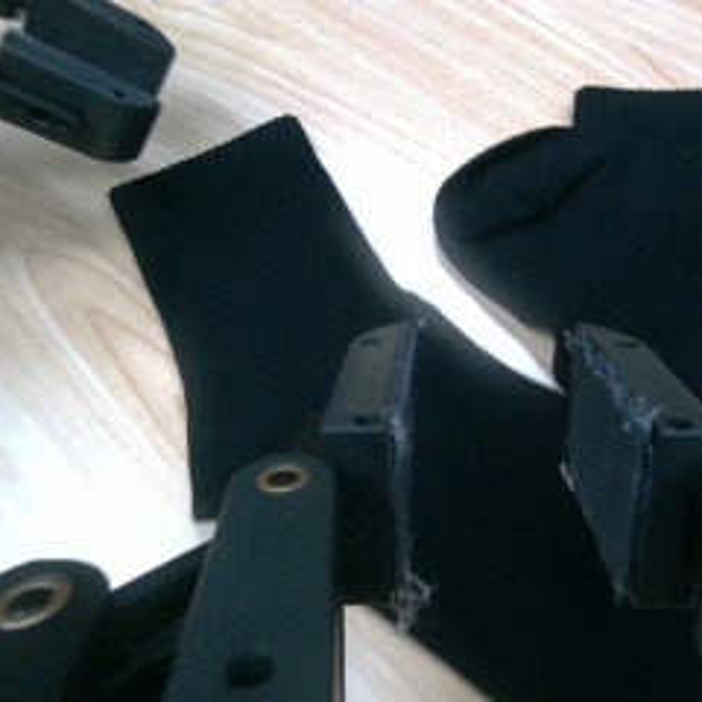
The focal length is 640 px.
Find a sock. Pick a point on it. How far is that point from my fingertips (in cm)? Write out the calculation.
Where the fingertips would meet: pixel (479, 387), depth ≈ 11.2 cm
Sock: pixel (267, 285), depth ≈ 21.1 cm
Ahead = object depth - fingertip depth = 21.1 - 11.2 = 9.9 cm
Right of the fingertips ≈ -6.2 cm
Down from the fingertips ≈ -2.8 cm
Straight-line distance = √(ahead² + right² + down²) = √(9.9² + (-6.2)² + (-2.8)²) = 12.0 cm
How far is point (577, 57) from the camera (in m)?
0.26
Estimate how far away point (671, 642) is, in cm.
15.7
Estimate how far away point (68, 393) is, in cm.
19.8
